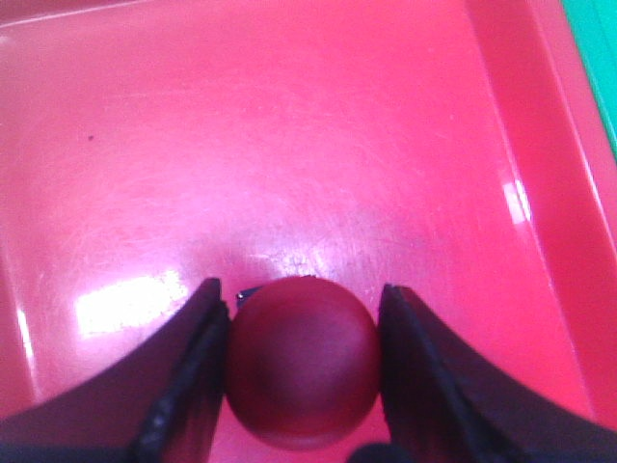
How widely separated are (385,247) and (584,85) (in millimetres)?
103

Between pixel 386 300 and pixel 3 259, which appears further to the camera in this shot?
pixel 3 259

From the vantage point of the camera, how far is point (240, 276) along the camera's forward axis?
0.633 feet

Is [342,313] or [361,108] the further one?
[361,108]

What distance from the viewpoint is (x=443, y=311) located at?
0.660 feet

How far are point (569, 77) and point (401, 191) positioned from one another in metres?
0.08

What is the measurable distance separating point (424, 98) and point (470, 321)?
0.10 m

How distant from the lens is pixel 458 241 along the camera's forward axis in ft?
0.68

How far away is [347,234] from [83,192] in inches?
4.25

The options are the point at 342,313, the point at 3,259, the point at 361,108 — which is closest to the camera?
the point at 342,313

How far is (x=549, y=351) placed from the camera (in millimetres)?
204

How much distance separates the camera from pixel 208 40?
0.20 m

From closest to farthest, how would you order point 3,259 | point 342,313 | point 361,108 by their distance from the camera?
1. point 342,313
2. point 3,259
3. point 361,108

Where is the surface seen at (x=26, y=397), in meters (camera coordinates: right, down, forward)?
(-0.105, 0.070, 0.177)

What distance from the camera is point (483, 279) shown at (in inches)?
8.07

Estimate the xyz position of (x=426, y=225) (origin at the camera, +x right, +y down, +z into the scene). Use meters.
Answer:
(0.051, 0.007, 0.205)

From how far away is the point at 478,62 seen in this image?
220mm

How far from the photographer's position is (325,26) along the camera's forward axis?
213 millimetres

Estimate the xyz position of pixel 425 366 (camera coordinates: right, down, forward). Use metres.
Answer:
(0.021, 0.028, 0.087)

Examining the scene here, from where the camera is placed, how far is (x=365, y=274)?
0.20 metres

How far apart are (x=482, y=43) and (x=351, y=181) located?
0.295 ft

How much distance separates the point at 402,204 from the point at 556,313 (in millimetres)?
81
